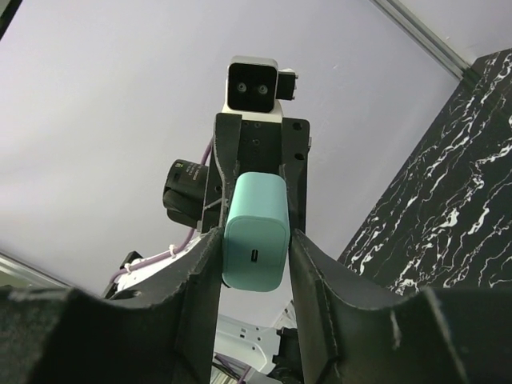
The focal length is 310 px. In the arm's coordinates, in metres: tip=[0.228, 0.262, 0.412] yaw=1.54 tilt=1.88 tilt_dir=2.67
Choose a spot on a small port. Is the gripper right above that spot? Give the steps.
Small port: at (254, 255)
Spot straight below the gripper: below the picture
Offset right in the picture ≈ -0.003 m
Offset up in the picture ≈ -0.014 m, after correcting for the viewing angle (in raw pixels, the point is above the landing spot)
Picture right, in the arm's axes = (cos(yaw), sin(yaw)) = (cos(1.54), sin(1.54)) = (0.031, 1.000)
Picture up, in the arm's axes = (-sin(yaw), cos(yaw)) = (-1.000, 0.031)
Move = offset right × picture right + offset up × picture up = -0.003 × (0.031, 1.000) + (-0.014) × (-1.000, 0.031) = (0.014, -0.003) m
Target = tip + move = (0.228, 0.262) + (0.014, -0.003) = (0.242, 0.259) m
Distance to move = √(0.014² + (-0.003)²) = 0.014 m
Lined up (within 0.02 m)? 0.014 < 0.02, so yes
